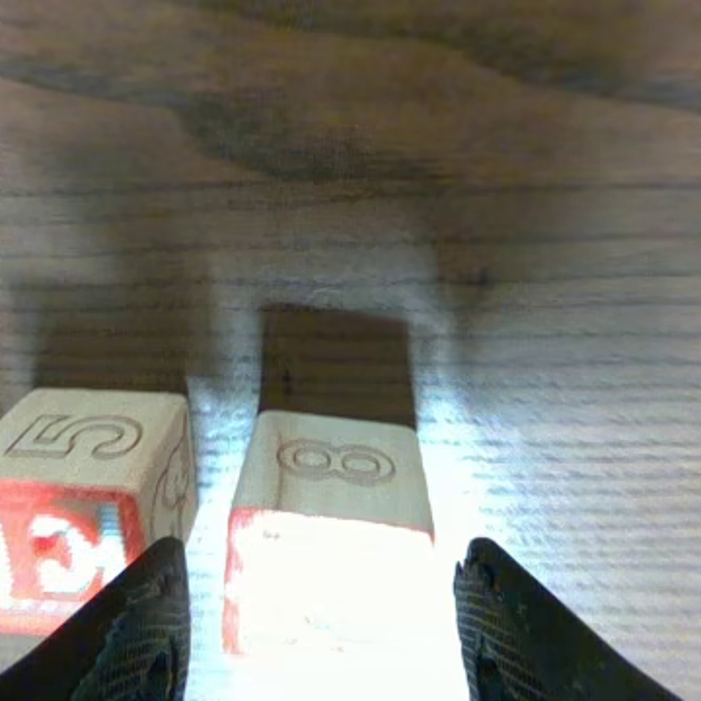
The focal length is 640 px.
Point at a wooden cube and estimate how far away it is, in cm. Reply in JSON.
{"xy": [333, 575], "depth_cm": 9.4}
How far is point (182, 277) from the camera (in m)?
0.108
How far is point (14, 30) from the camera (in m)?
0.094
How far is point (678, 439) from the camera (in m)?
0.116
